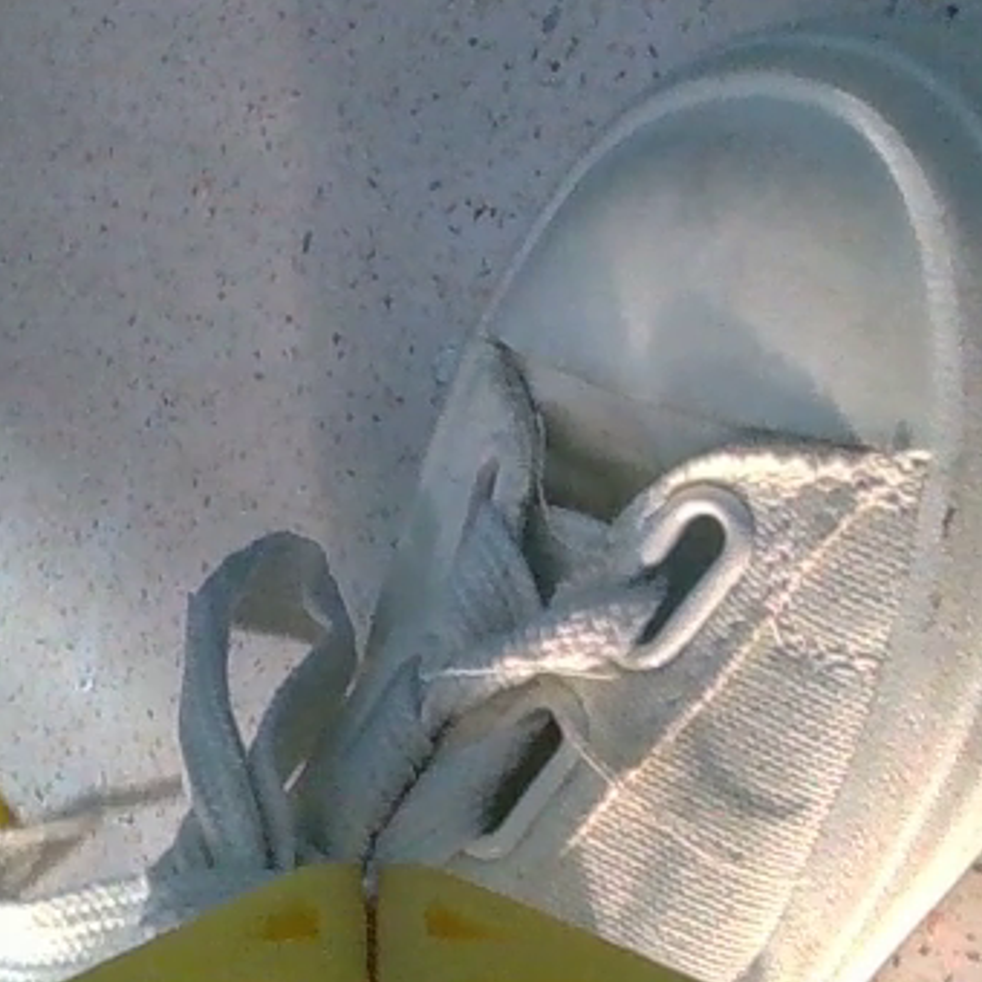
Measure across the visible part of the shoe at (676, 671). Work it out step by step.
True size ≈ 9.3 cm
Edges: (430, 446), (933, 906)
Apparent size = √((933 - 430)² + (906 - 446)²) = 682 px
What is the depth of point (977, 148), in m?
0.121
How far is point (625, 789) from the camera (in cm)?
13.0
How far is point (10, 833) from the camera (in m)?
0.174
